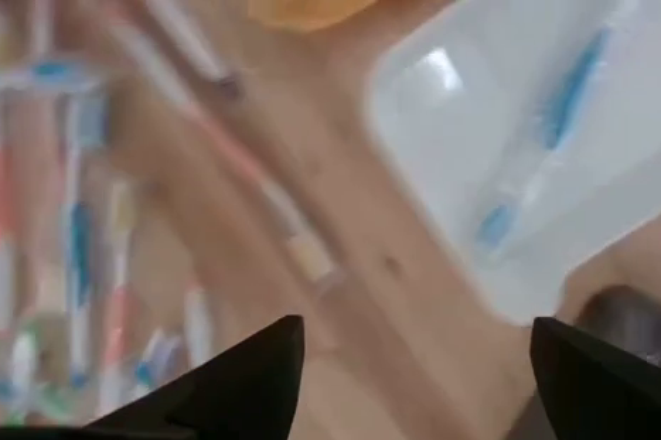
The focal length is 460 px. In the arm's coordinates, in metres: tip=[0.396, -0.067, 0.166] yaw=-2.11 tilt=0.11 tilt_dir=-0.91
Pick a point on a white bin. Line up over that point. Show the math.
White bin: pixel (588, 128)
Going straight down, the gripper lands at: (381, 215)
Gap right in the image: about 0.119 m
Gap up in the image: about 0.051 m
Image right, in the arm's axes = (cos(yaw), sin(yaw)) = (cos(-2.11), sin(-2.11)) = (-0.513, -0.858)
Image up, in the arm's axes = (-sin(yaw), cos(yaw)) = (0.858, -0.513)
Move = gap right * image right + gap up * image up = 0.119 * (-0.513, -0.858) + 0.051 * (0.858, -0.513) = (-0.017, -0.128) m
Target = tip + move = (0.396, -0.067) + (-0.017, -0.128) = (0.379, -0.195) m
Length of the move = sqrt((-0.017)^2 + (-0.128)^2) = 0.129 m
Lined up to begin with (within 0.02 m)? 0.129 >= 0.02, so no
